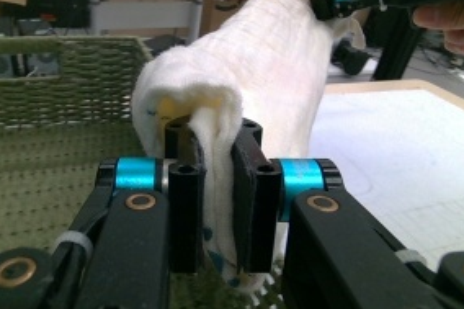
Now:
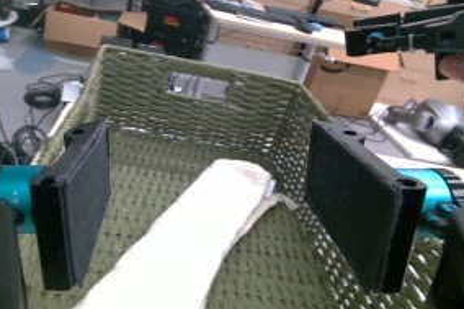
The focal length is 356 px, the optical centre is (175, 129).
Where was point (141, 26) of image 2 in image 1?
[21, 0]
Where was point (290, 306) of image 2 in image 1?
hidden
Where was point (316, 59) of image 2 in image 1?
[208, 0]
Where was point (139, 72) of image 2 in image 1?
out of view
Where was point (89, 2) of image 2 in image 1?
out of view
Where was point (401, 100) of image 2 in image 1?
hidden
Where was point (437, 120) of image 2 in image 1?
hidden
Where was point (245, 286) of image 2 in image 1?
hidden
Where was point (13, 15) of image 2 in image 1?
out of view
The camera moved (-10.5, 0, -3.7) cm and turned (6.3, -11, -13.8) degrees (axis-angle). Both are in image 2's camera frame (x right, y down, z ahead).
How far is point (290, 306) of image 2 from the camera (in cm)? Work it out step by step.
Match in image 1: hidden, so can't triangulate
Depth ≈ 29.6 cm
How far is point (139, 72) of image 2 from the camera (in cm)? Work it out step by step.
Match in image 1: out of view, so can't triangulate
Depth ≈ 45.4 cm
